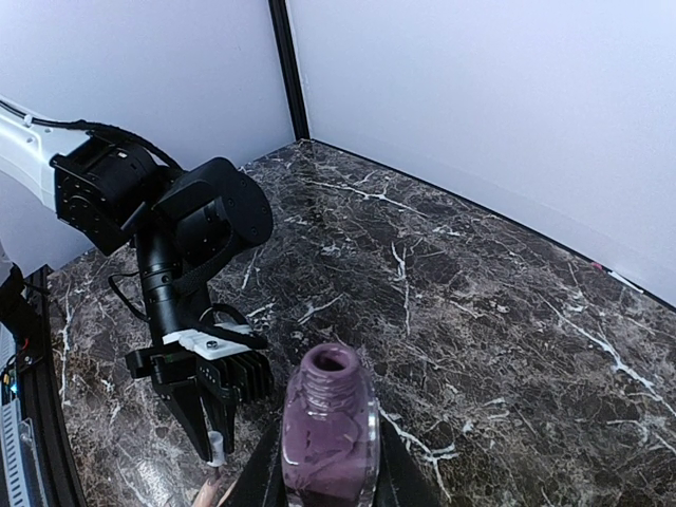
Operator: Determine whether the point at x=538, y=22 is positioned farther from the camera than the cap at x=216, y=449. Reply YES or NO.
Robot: YES
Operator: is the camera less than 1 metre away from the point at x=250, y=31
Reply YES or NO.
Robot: YES
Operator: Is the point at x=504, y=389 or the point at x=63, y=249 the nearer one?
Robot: the point at x=504, y=389
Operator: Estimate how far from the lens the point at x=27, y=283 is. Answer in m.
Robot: 0.586 metres
